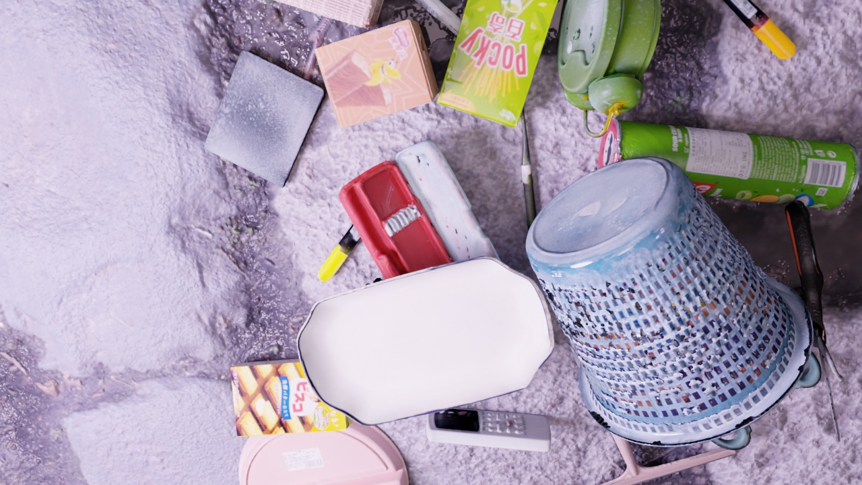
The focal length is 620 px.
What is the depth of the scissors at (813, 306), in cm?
59.8
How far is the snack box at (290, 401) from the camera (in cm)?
75.7
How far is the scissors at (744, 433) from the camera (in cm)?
72.7
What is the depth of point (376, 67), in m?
0.573
